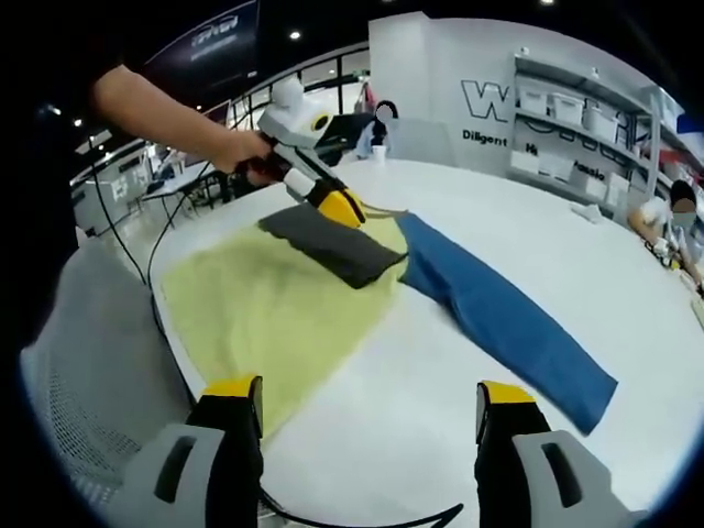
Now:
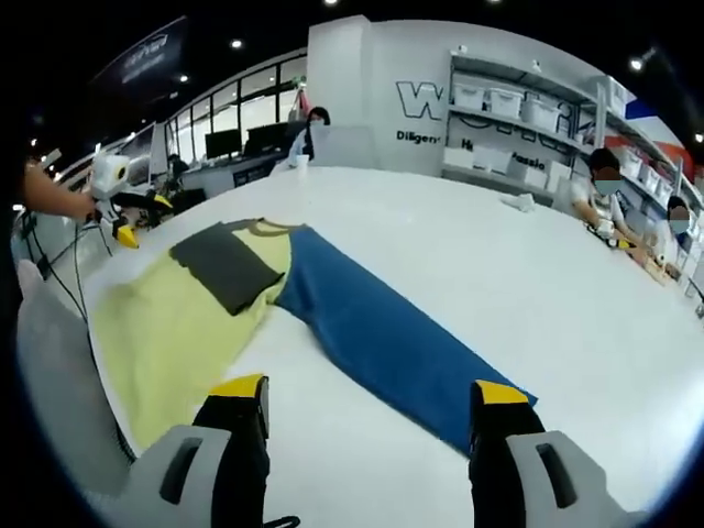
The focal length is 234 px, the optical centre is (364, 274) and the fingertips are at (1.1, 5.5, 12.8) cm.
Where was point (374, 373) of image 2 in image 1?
[507, 350]
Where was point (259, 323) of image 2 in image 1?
[392, 298]
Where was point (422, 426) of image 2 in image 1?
[548, 398]
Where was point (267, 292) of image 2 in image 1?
[393, 270]
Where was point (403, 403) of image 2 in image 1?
[532, 378]
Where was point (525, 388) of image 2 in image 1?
[610, 373]
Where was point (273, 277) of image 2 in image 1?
[394, 257]
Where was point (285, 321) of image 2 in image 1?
[415, 298]
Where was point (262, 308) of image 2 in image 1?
[393, 284]
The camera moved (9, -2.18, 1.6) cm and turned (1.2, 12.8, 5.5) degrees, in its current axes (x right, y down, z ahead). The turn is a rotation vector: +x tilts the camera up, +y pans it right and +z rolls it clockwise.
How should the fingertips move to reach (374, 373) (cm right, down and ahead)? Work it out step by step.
In image 1: (507, 350)
Lens distortion: too large to triangulate
Estimated depth ~ 19.3 cm
Right of the camera ~ 0.9 cm
Down from the camera ~ 8.7 cm
From the fingertips = (right, down, depth) - fingertips = (0.9, 8.7, 19.3) - (1.1, 5.5, 12.8) = (-0.2, 3.2, 6.5) cm
Between the fingers? no
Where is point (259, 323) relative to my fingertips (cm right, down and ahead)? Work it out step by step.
In image 1: (392, 298)
Lens distortion: too large to triangulate
Estimated depth ~ 23.7 cm
Right of the camera ~ -11.7 cm
Down from the camera ~ 5.5 cm
From the fingertips = (right, down, depth) - fingertips = (-11.7, 5.5, 23.7) - (1.1, 5.5, 12.8) = (-12.8, 0.0, 10.9) cm
Between the fingers? no
